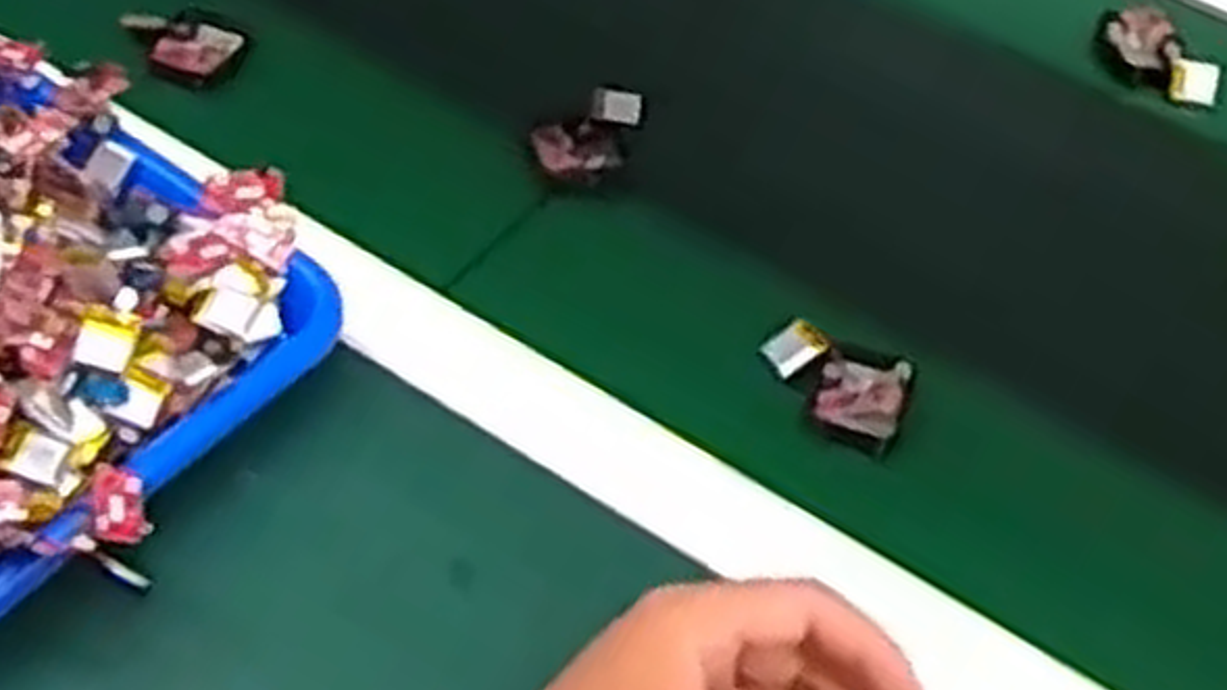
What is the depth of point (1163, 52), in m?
0.782
